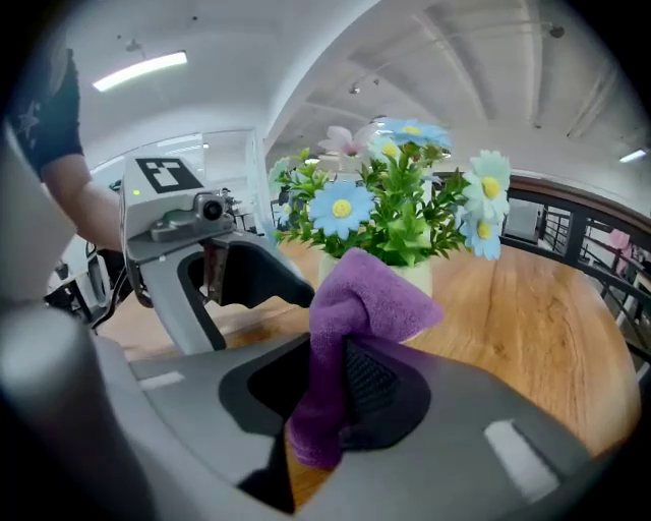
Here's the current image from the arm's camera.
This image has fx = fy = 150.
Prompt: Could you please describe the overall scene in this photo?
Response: A gripper is holding a purple cloth above a wooden table, with a pot of blue, white and pink flowers just behind it. Another gripper-like device with a black and white square marker is on the left, near a person's arm. The room has white walls and ceiling with bright lights, and there is a dark railing on the right.

Prompt: Are the camera and the purple cloth at pixel (368, 295) more than 23 cm apart?
Response: No.

Prompt: Quick check: how far is the purple cloth at pixel (368, 295) from the point at (222, 310), in centimetres? Round it.
Response: 22 cm.

Prompt: Distance of the point at (248, 328) from camera < 10 cm?
Response: No.

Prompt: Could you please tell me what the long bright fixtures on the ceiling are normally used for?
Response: Lighting the room

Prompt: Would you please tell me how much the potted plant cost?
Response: I'm afraid the photo doesn't show its price, so I can't tell.

